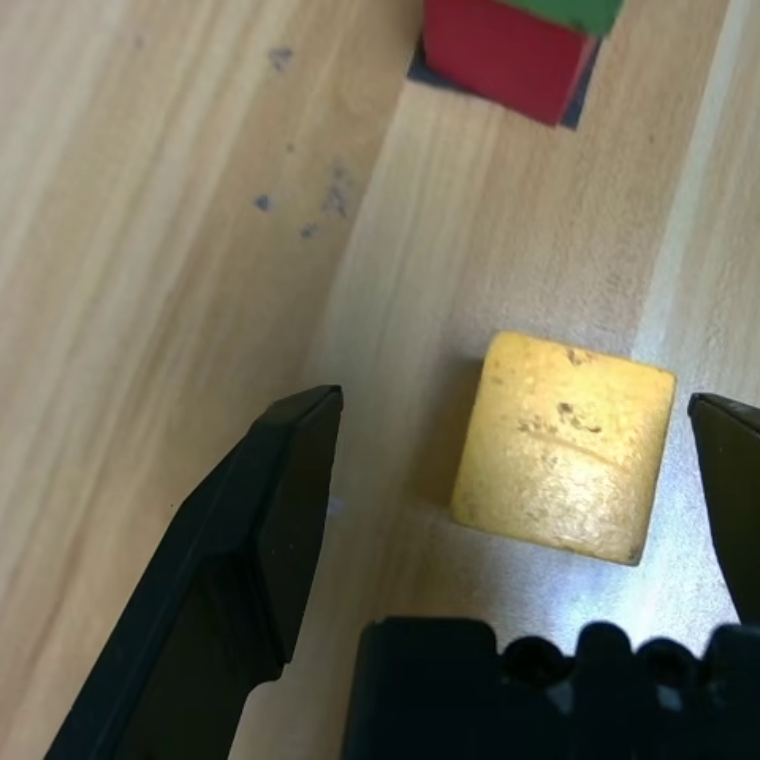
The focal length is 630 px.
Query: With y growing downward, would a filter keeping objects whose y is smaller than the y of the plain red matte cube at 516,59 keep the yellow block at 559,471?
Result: no
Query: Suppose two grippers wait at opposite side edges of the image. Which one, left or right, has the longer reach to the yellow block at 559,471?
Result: left
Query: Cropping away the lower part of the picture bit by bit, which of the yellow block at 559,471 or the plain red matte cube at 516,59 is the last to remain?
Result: the plain red matte cube
